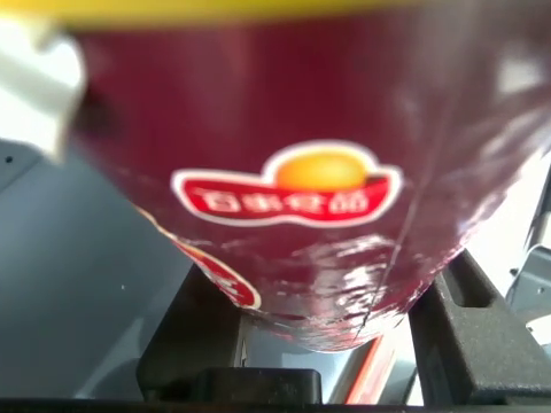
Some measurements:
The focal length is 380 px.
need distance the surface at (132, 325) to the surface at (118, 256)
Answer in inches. 1.9 inches.
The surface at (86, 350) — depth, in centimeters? 22.1 centimeters.
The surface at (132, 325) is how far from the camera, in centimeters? 22.9 centimeters.
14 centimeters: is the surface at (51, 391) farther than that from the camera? Yep.
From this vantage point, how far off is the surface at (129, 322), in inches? 9.1 inches.
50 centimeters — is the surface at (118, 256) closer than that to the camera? Yep.
